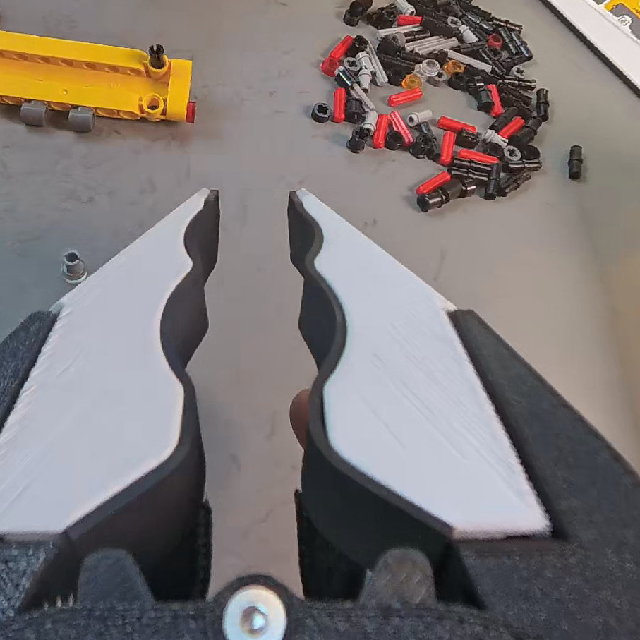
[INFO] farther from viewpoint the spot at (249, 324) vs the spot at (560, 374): spot at (560, 374)
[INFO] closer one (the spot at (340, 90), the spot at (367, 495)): spot at (367, 495)
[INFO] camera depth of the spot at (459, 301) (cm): 21
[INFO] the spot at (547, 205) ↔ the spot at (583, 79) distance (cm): 8
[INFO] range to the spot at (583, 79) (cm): 28
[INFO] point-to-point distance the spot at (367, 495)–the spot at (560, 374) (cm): 16
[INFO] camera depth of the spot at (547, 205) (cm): 24
